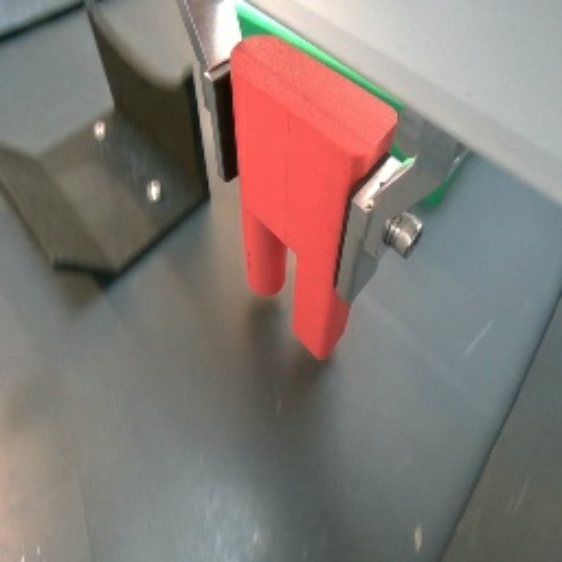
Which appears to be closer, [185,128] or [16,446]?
[16,446]

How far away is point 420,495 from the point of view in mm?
164

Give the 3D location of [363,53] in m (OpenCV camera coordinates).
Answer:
(0.020, -0.038, 0.076)

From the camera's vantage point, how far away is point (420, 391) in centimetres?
18.8

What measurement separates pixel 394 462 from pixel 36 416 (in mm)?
187

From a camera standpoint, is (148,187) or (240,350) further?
(148,187)

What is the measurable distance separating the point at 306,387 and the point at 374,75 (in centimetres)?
13.8

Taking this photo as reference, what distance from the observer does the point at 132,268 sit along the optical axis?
224mm

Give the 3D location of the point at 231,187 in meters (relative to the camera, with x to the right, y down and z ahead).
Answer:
(-0.032, -0.053, 0.259)

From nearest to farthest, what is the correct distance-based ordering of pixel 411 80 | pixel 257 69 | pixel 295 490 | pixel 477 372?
pixel 411 80 → pixel 257 69 → pixel 295 490 → pixel 477 372

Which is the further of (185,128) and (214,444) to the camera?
(185,128)

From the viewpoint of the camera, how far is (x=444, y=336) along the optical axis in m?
0.20

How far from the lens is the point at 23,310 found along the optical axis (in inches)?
8.24

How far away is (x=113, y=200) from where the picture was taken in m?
0.24

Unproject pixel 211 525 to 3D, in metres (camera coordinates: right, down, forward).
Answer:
(-0.029, 0.085, 0.158)

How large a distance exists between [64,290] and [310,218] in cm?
17.2

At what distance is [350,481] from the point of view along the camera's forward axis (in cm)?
16.7

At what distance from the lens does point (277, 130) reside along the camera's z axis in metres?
0.12

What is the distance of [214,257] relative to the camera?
229mm

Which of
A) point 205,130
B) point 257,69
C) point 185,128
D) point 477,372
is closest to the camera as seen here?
point 257,69

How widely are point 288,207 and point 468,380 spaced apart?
0.13 meters

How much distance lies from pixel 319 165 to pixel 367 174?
16 millimetres
